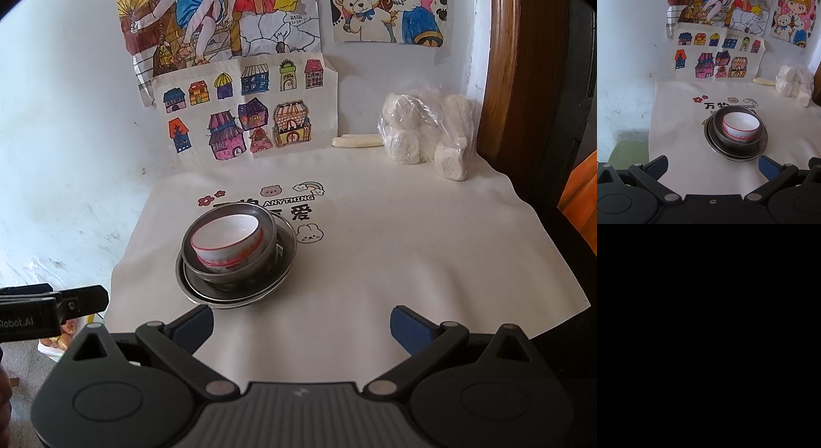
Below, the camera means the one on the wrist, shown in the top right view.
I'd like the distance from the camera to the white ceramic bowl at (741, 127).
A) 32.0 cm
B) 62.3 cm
A) 32.0 cm
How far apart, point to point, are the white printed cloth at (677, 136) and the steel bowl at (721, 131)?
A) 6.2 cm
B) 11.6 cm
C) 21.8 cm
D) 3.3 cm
B) 11.6 cm
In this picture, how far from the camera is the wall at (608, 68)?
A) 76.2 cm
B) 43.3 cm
B) 43.3 cm
